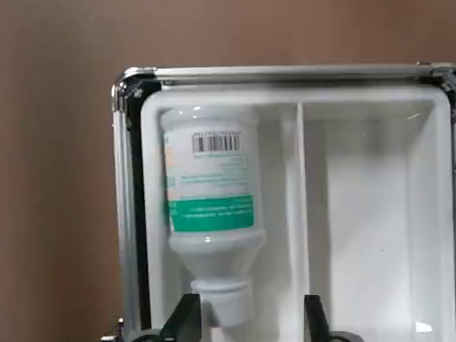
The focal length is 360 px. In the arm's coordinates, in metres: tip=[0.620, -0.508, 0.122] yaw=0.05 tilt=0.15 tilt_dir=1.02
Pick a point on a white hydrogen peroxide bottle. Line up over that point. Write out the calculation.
White hydrogen peroxide bottle: pixel (211, 194)
Going straight down, the gripper lands at: (252, 303)
Offset right in the image ≈ -0.017 m
Offset up in the image ≈ 0.051 m
Image right, in the arm's axes = (cos(yaw), sin(yaw)) = (cos(0.05), sin(0.05)) = (0.999, 0.050)
Image up, in the arm's axes = (-sin(yaw), cos(yaw)) = (-0.050, 0.999)
Move = offset right × image right + offset up × image up = -0.017 × (0.999, 0.050) + 0.051 × (-0.050, 0.999) = (-0.020, 0.050) m
Goal = tip + move = (0.620, -0.508) + (-0.020, 0.050) = (0.600, -0.458) m
Length of the move = √((-0.020)² + 0.050²) = 0.054 m
Already lined up (within 0.02 m)? 0.054 ≥ 0.02, so no
